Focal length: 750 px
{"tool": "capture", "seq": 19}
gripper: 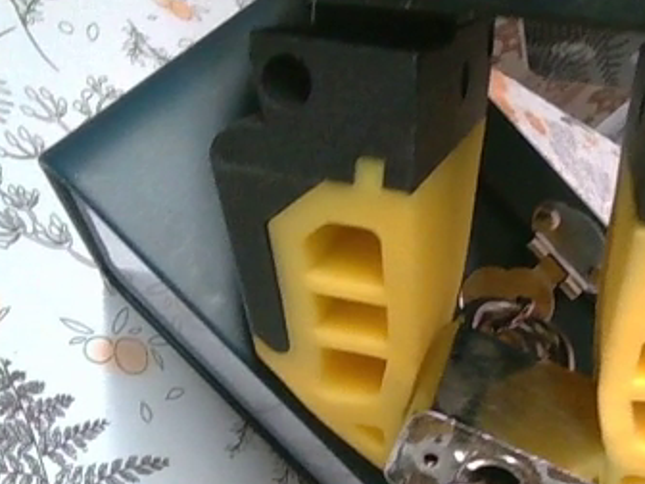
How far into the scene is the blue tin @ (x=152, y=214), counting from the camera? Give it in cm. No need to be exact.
14

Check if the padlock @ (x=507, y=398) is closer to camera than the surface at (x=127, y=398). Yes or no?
Yes

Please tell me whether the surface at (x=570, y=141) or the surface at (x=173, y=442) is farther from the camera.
surface at (x=570, y=141)

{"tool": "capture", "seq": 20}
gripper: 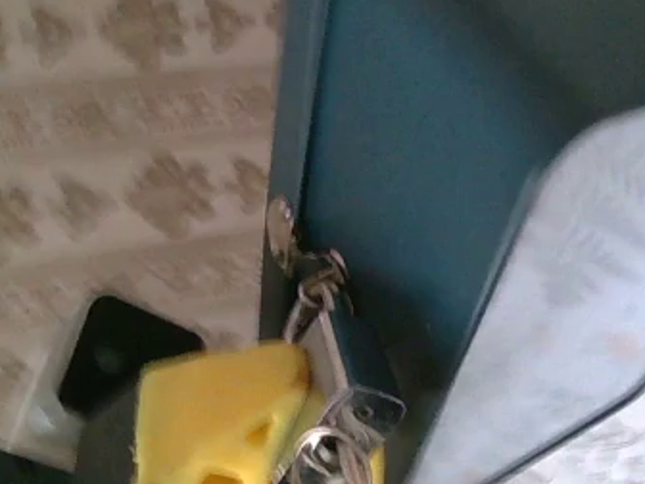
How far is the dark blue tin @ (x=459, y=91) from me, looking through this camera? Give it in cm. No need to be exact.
12

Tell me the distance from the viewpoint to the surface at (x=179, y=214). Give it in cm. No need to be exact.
64

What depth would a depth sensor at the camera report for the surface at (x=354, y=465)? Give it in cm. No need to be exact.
14

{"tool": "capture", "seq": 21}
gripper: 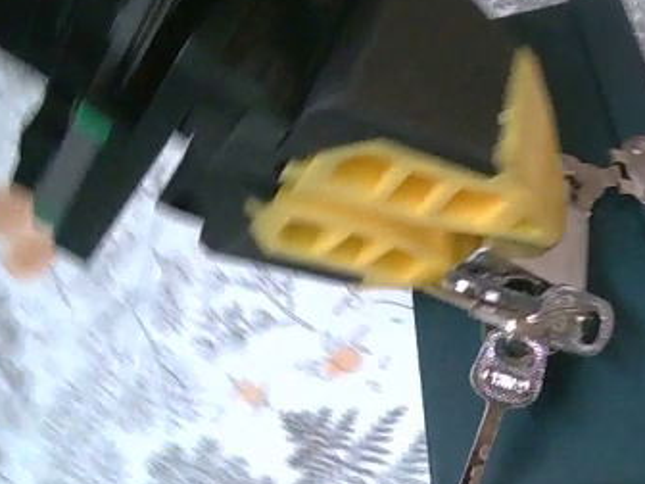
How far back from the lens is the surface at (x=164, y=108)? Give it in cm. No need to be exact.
12

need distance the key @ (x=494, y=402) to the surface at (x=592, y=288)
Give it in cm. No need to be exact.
4

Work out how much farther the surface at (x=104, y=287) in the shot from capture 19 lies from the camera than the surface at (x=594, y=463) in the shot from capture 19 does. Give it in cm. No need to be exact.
15

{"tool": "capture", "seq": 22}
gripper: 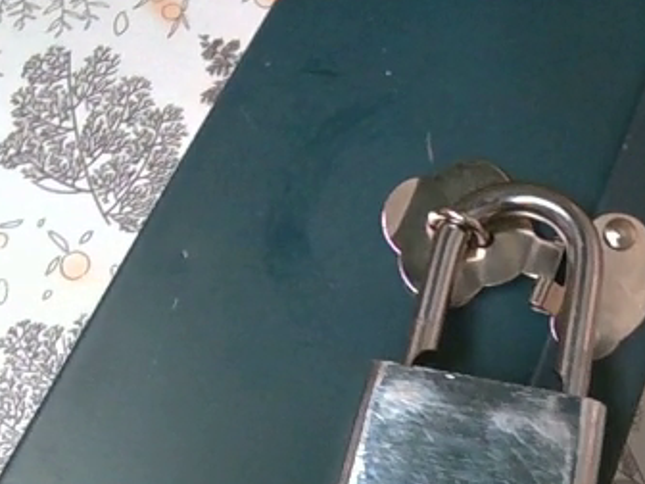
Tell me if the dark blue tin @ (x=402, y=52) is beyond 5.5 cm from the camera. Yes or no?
Yes

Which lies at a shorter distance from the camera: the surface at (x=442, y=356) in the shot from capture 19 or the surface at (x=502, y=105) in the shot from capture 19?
surface at (x=442, y=356) in the shot from capture 19

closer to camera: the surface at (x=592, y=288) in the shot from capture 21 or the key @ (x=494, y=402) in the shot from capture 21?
key @ (x=494, y=402) in the shot from capture 21

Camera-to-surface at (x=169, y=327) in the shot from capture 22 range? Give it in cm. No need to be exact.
11

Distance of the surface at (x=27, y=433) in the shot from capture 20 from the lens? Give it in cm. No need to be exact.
23

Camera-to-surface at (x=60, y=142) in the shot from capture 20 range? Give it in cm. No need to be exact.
63

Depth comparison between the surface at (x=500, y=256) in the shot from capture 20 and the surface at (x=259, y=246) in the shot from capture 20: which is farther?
surface at (x=259, y=246) in the shot from capture 20

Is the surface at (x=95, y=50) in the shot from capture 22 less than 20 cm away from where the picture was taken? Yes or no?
No

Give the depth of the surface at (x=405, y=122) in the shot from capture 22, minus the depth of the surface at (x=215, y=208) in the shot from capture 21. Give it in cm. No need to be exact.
-3

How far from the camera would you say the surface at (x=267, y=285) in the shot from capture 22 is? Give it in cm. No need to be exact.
11

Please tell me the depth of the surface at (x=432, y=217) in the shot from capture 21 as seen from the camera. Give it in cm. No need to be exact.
15

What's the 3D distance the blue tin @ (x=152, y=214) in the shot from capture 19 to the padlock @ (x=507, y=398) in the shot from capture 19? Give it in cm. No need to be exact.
7

